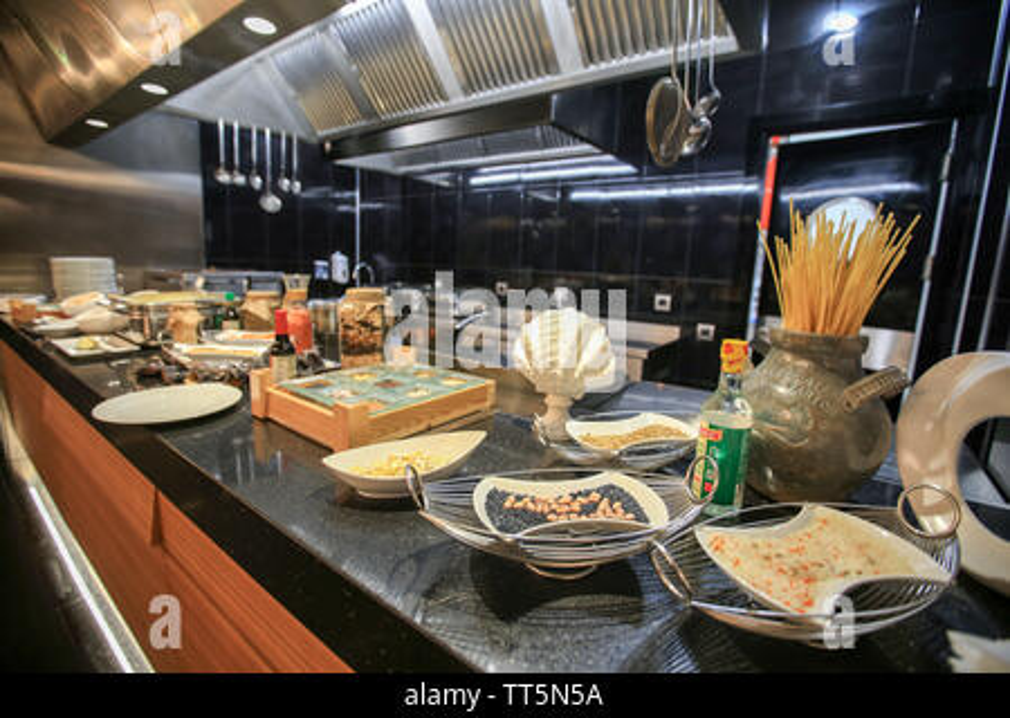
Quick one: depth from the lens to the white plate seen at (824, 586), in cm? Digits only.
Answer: 53.9
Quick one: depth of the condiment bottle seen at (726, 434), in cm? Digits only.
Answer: 71.6
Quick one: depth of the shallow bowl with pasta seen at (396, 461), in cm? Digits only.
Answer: 79.1
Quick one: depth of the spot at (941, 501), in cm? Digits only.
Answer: 62.3
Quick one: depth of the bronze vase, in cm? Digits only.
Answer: 72.4
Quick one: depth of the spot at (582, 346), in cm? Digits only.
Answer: 92.5
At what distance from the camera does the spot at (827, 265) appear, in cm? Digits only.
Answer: 73.2
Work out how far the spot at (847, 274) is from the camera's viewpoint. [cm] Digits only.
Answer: 73.3
